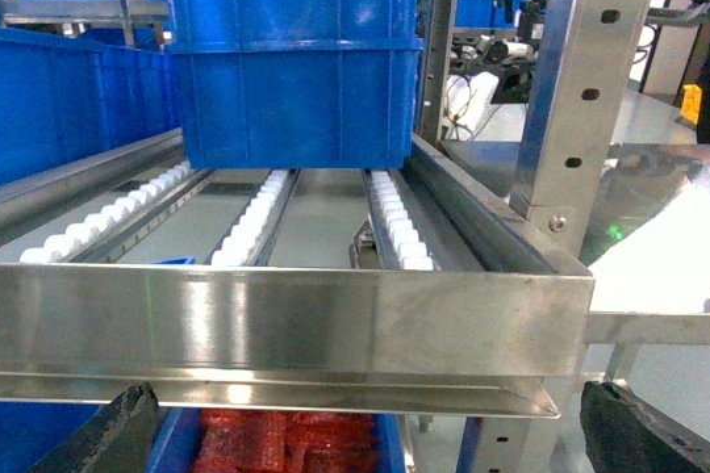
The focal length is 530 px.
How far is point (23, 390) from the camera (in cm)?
35.4
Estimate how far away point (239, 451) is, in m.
0.865
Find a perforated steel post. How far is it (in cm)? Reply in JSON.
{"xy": [572, 105], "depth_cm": 38.9}
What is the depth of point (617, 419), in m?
0.089
